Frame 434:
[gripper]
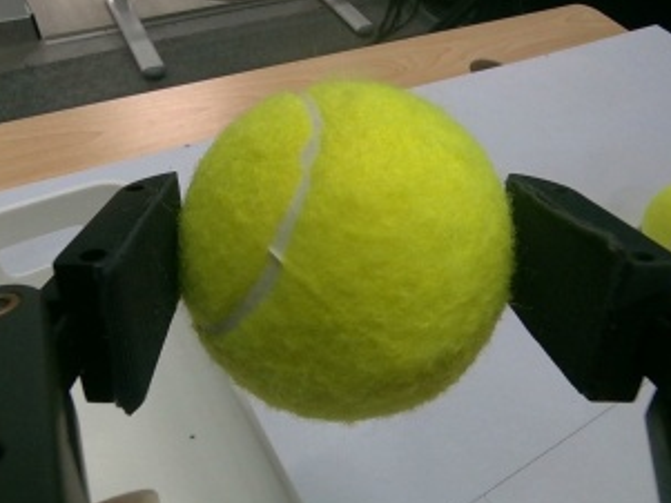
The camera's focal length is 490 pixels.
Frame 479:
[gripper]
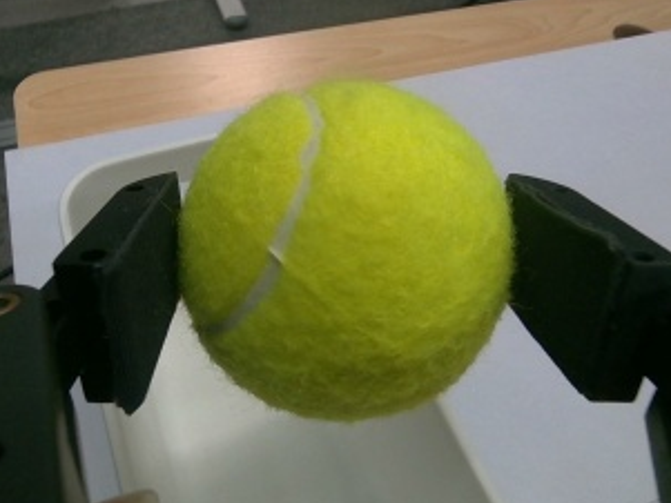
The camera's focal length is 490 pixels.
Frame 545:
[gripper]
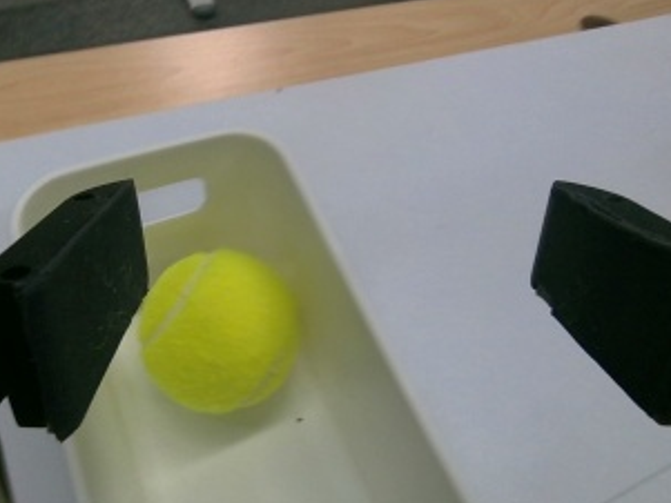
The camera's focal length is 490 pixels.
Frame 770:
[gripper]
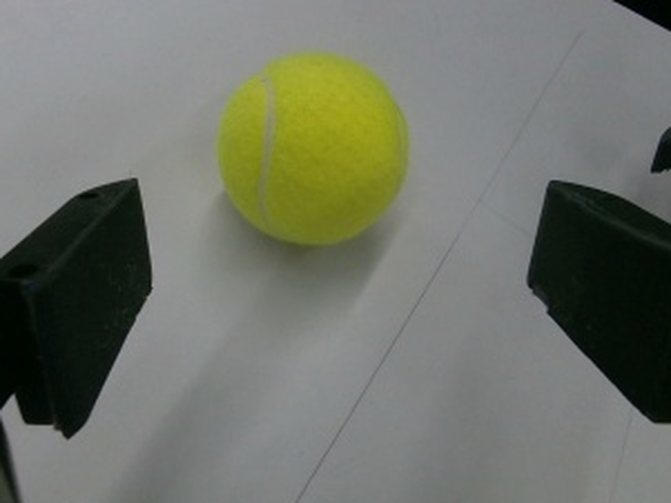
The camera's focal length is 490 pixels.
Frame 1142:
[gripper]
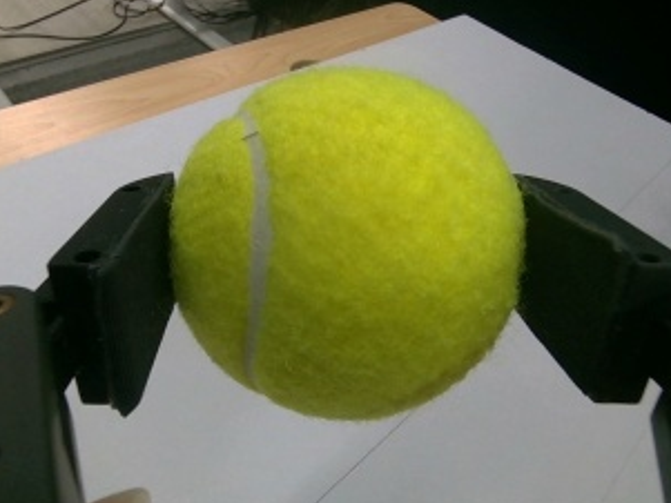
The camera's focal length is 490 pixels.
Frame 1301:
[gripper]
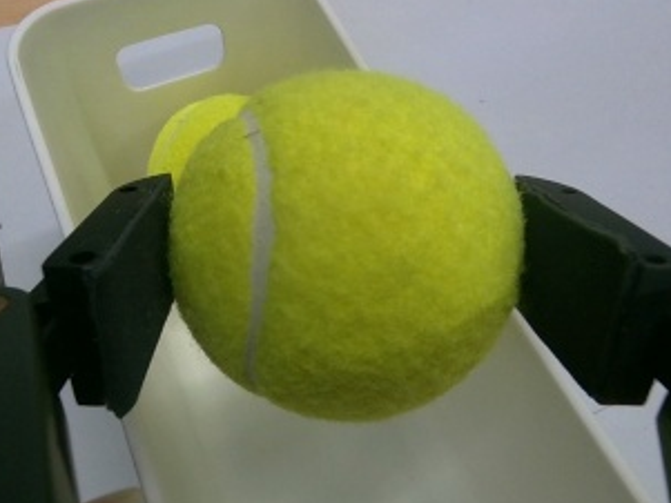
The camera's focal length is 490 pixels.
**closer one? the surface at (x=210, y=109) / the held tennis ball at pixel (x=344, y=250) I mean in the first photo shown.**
the held tennis ball at pixel (x=344, y=250)

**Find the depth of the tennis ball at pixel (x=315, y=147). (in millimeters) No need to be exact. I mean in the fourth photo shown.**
143 mm

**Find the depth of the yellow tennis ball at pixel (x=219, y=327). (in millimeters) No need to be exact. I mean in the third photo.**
179 mm

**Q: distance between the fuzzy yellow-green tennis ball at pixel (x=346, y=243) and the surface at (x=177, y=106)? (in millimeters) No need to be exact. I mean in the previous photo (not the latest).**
422 mm

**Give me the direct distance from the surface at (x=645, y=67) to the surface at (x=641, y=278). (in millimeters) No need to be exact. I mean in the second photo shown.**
443 mm

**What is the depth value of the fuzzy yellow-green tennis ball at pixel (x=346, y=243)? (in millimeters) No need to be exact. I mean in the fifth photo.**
77 mm

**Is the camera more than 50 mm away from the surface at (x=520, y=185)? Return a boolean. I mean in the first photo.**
true

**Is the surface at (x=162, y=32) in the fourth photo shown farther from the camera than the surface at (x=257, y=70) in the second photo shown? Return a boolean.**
false

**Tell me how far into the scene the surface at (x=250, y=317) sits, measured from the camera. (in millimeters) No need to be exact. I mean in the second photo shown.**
86 mm

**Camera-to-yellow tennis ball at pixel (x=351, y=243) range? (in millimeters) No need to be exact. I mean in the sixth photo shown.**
78 mm

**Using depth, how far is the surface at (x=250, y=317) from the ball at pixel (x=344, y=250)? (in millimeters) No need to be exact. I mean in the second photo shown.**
21 mm

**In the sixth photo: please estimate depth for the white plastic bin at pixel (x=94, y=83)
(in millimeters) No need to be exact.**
176 mm

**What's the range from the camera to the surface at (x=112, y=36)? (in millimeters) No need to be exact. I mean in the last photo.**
169 mm

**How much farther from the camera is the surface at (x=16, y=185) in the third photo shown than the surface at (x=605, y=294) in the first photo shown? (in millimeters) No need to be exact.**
193 mm

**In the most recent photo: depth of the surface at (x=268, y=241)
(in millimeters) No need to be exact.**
80 mm

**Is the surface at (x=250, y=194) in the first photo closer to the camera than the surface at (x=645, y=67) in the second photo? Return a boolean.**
true

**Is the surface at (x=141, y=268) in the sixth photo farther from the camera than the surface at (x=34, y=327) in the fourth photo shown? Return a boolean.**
true

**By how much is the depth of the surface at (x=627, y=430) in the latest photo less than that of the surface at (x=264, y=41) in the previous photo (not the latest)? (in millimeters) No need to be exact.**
352 mm

